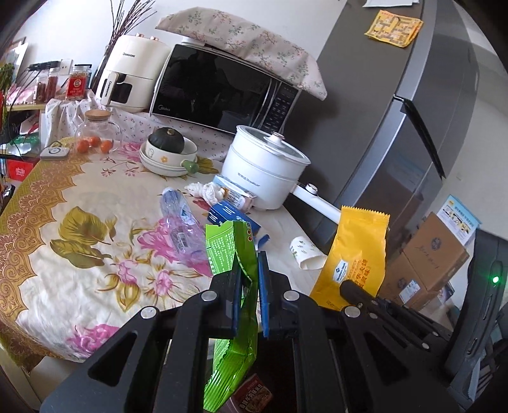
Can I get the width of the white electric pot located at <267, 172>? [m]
Probably around 0.215 m.

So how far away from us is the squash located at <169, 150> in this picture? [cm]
It's 45.9 cm away.

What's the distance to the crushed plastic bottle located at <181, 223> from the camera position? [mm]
Close to 315 mm.

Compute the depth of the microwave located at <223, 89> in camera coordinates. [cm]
About 53.2 cm from the camera.

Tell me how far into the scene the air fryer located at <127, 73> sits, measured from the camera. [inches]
I'd estimate 17.5 in.

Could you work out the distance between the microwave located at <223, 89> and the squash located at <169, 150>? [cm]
Looks like 26.8 cm.

